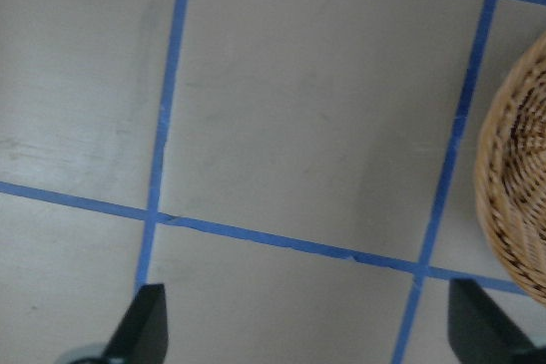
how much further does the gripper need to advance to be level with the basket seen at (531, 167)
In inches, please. 8.2 inches
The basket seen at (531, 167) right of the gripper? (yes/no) yes
